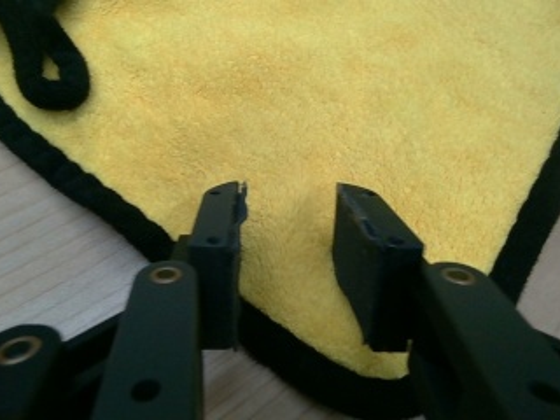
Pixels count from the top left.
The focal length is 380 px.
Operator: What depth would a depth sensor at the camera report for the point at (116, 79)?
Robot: 13.2cm
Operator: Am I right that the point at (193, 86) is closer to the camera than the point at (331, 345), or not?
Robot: no
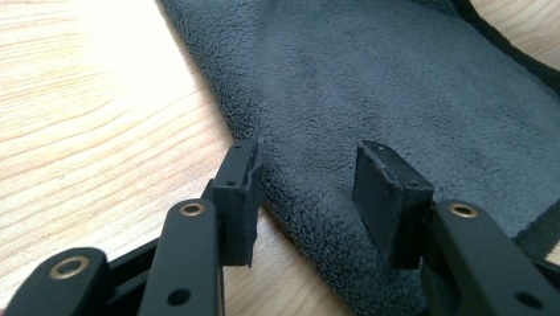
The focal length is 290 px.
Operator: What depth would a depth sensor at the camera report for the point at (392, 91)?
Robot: 15.1cm
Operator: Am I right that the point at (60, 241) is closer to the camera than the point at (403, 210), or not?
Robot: no
